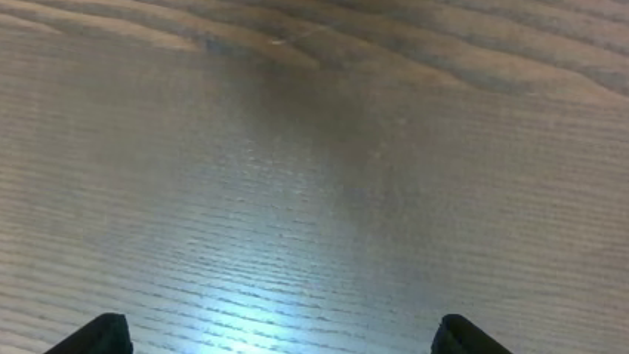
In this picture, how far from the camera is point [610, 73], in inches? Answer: Estimated at 9.8 in.
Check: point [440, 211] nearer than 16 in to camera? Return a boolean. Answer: true
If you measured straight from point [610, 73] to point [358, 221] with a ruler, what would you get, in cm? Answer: Straight line: 14.5 cm.
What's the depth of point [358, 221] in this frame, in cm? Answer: I'd say 24.9 cm.
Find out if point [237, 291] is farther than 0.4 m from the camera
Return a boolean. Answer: false
